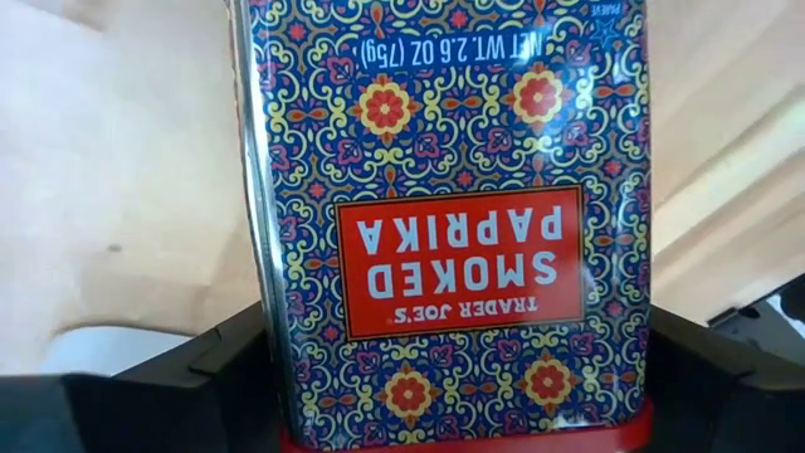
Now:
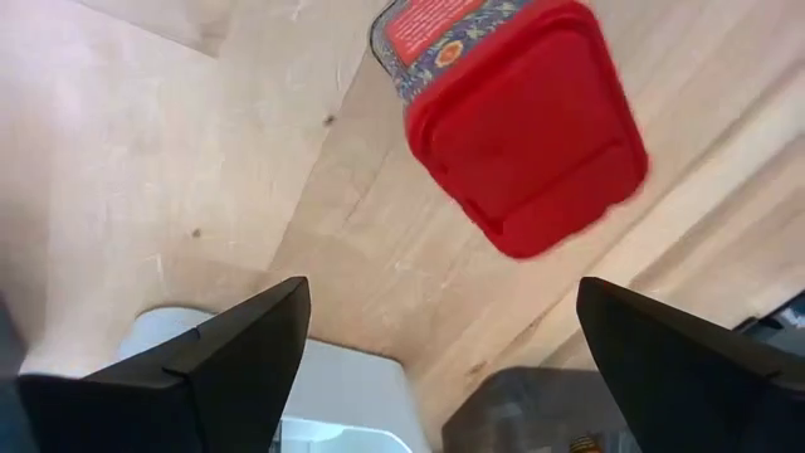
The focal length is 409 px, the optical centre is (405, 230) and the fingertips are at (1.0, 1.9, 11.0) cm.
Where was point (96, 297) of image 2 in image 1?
[13, 323]
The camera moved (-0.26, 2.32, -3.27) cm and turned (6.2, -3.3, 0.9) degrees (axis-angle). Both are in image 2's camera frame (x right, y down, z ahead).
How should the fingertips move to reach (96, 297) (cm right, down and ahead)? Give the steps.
Same point in image 1: (13, 323)
Lens distortion: small
Corrected for the turn = (13, 323) rotated by (-6.2, 3.3, -0.9) degrees = (47, 371)
Parallax in y = 371 - 297 = 74 px
Pixels from centre = 371 - 230 = 141 px
Depth = (focal length × move down - pixels from centre × move ahead) / parallax = (409 × 2.32 - 141 × (-3.27)) / 74 = (948.88 - (-461.07)) / 74 = 1409.95 / 74 = 19.1 cm
Right of the camera ≈ -14.7 cm
Down from the camera ≈ 3.2 cm
From the fingertips = (right, down, depth) - fingertips = (-14.7, 3.2, 19.1) - (1.0, 1.9, 11.0) = (-15.7, 1.3, 8.1) cm
Would the fingertips close on that exact spot? no
